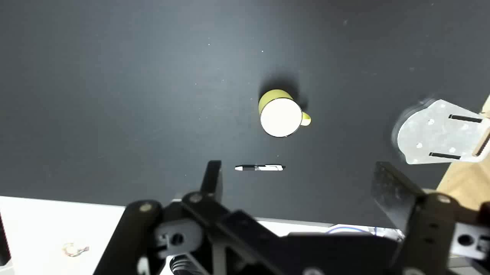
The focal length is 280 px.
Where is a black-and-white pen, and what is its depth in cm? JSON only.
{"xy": [264, 167], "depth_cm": 77.3}
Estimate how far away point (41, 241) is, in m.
0.855
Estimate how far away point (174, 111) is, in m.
0.690
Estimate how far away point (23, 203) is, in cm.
78.5
